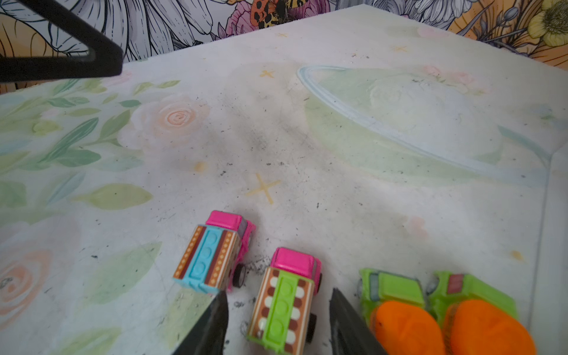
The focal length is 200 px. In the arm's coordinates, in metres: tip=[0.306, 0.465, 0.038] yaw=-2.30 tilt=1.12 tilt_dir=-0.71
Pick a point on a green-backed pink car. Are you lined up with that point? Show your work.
Green-backed pink car: at (286, 306)
Spot straight below the gripper: (276, 301)
Error right in the image ≈ 0.004 m
Error up in the image ≈ -0.003 m
Image right, in the arm's axes = (cos(yaw), sin(yaw)) = (cos(-2.30), sin(-2.30)) = (-0.666, -0.746)
Image up, in the arm's axes = (-sin(yaw), cos(yaw)) = (0.746, -0.666)
Move = error right × image right + error up × image up = 0.004 × (-0.666, -0.746) + (-0.003) × (0.746, -0.666) = (-0.005, -0.001) m
Target = tip + move = (0.306, 0.465) + (-0.005, -0.001) = (0.301, 0.464) m
Distance to move = √((-0.005)² + (-0.001)²) = 0.005 m
Lined up (within 0.02 m)? 0.005 < 0.02, so yes
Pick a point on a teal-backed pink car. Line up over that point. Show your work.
Teal-backed pink car: at (212, 258)
Spot straight below the gripper: (276, 301)
Error right in the image ≈ -0.033 m
Error up in the image ≈ 0.017 m
Image right, in the arm's axes = (cos(yaw), sin(yaw)) = (cos(-2.30), sin(-2.30)) = (-0.666, -0.746)
Image up, in the arm's axes = (-sin(yaw), cos(yaw)) = (0.746, -0.666)
Move = error right × image right + error up × image up = -0.033 × (-0.666, -0.746) + 0.017 × (0.746, -0.666) = (0.035, 0.013) m
Target = tip + move = (0.306, 0.465) + (0.035, 0.013) = (0.341, 0.478) m
Distance to move = √(0.035² + 0.013²) = 0.037 m
Lined up already (within 0.02 m)? 0.037 ≥ 0.02, so no
